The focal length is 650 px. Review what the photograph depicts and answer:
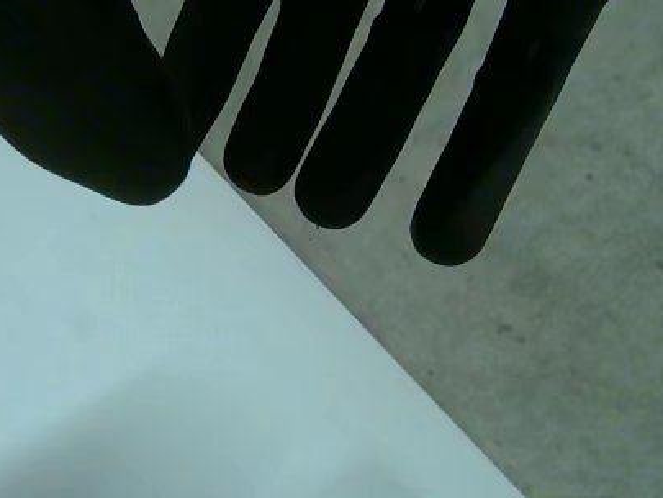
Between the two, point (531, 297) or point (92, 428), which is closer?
point (92, 428)

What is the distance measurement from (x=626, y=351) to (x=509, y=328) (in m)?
0.102

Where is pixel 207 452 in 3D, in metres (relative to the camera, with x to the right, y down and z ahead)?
(-0.076, 0.124, 0.388)

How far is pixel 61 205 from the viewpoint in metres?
0.460

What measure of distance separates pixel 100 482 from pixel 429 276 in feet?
1.413

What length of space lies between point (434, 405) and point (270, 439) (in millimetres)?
289

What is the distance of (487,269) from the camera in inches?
25.97

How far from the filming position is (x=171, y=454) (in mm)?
366

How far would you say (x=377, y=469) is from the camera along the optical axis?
51.4 centimetres

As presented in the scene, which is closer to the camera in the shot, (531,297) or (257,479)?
(257,479)

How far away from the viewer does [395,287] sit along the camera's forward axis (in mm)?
691

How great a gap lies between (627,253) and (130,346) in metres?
0.453

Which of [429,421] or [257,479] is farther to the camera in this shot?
[429,421]

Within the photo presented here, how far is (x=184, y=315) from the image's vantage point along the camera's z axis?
47.4 centimetres

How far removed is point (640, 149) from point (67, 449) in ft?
1.738

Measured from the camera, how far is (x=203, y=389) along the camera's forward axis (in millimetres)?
429

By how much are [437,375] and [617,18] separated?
374mm

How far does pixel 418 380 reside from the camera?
700 millimetres

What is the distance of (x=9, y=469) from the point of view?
0.938ft

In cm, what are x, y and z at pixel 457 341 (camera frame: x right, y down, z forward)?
(12.7, 9.4, 68.0)

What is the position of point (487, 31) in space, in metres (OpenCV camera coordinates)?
(0.144, -0.203, 0.622)

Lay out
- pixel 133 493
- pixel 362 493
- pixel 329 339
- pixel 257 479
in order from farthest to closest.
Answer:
pixel 329 339
pixel 362 493
pixel 257 479
pixel 133 493

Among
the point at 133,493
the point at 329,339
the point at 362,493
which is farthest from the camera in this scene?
the point at 329,339
